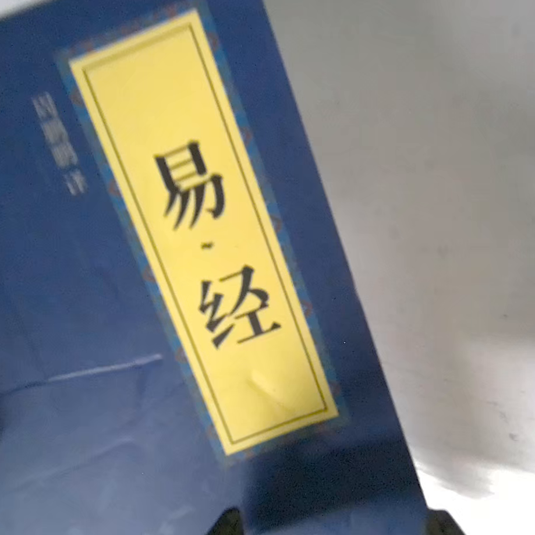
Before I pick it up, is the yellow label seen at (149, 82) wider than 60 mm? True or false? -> False
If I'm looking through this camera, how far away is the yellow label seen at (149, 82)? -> 85 mm
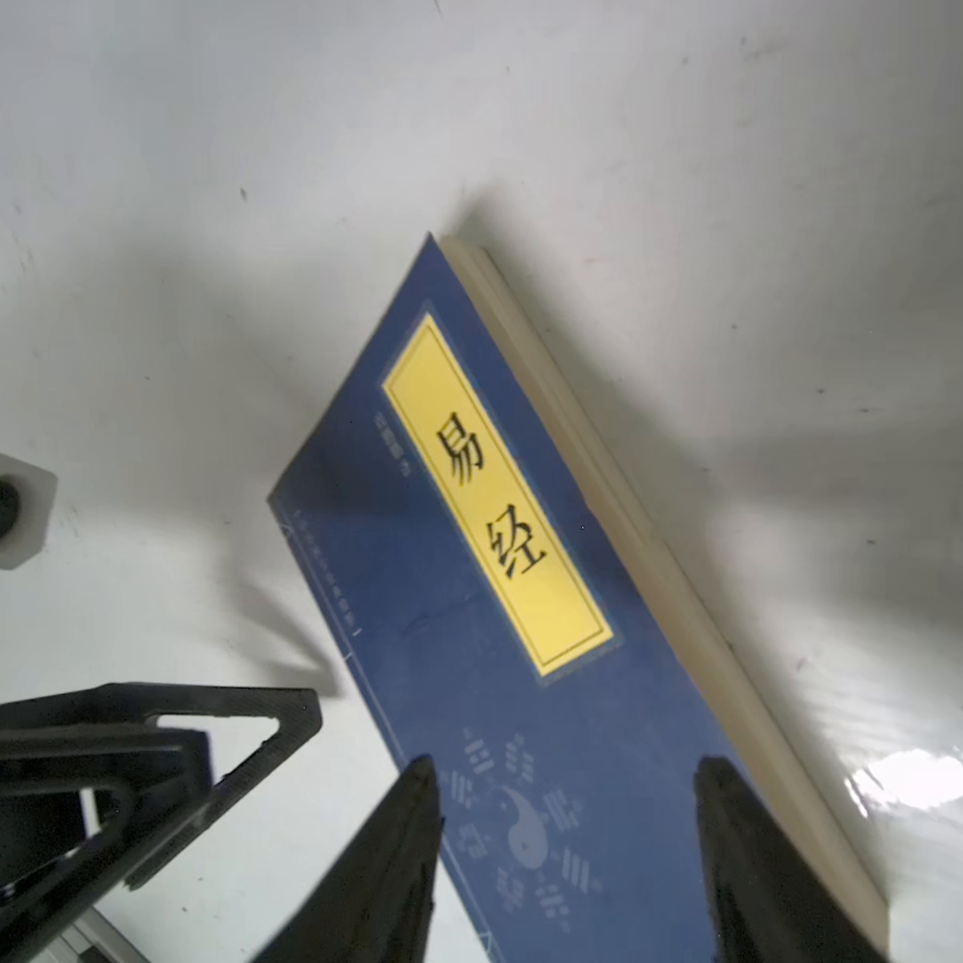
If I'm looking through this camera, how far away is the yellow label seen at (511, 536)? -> 143 mm
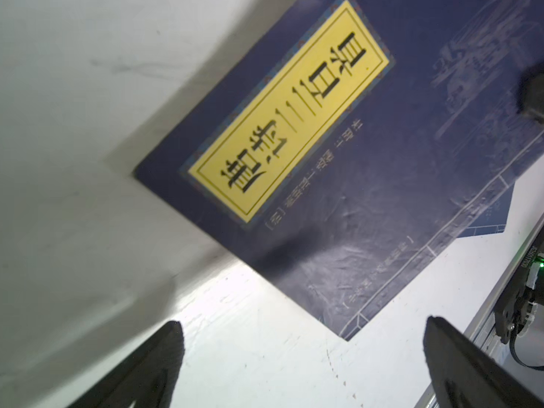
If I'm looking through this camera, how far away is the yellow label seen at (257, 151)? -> 99 mm
